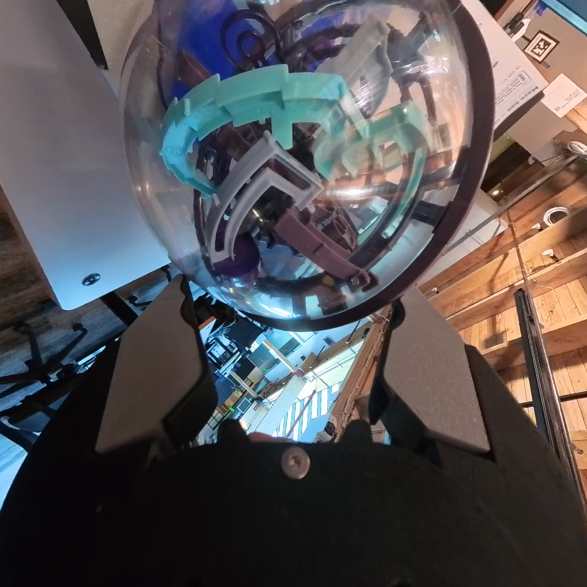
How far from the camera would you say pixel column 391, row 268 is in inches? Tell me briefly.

It's roughly 3.8 in from the lens.

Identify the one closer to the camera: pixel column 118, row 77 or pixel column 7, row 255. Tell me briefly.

I'd say pixel column 118, row 77.

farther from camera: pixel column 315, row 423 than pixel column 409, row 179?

yep

